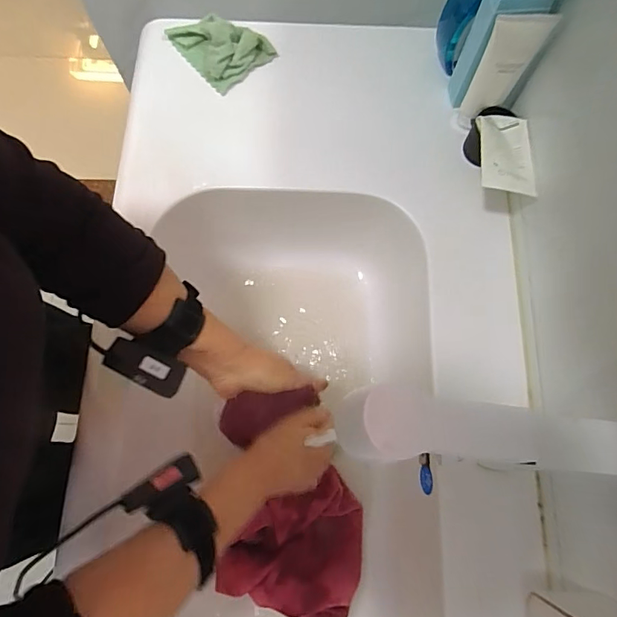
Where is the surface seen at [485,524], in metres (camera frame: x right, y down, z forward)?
(0.192, 0.234, 0.473)

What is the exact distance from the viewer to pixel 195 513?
1.317ft

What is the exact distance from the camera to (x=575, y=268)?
1.488 feet

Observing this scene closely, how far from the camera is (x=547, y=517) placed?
1.433ft

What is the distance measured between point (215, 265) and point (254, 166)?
0.503 ft

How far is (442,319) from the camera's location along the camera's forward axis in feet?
1.719

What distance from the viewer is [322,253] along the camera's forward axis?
609 millimetres

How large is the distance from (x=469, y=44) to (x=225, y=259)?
0.417 meters

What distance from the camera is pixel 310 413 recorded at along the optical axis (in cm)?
48.3

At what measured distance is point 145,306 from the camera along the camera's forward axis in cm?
39.3

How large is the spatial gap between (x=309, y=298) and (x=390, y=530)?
31.9cm

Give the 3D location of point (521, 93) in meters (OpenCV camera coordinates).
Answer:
(0.247, -0.249, 0.507)

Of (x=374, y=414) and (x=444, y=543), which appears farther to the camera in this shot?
(x=444, y=543)

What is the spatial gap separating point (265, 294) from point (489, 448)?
1.467 feet

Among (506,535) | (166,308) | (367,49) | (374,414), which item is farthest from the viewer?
(367,49)

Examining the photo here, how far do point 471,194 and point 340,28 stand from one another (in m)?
0.305

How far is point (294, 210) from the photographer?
0.590m

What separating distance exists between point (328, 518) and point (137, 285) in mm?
368

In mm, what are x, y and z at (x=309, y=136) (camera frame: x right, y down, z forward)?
(1, -240, 609)

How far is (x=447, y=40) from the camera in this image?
557 millimetres

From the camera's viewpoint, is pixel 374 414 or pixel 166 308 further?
pixel 166 308

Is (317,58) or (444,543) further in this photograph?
(317,58)

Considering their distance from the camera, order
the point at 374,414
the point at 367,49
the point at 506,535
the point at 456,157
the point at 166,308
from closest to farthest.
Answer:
the point at 374,414
the point at 166,308
the point at 506,535
the point at 456,157
the point at 367,49
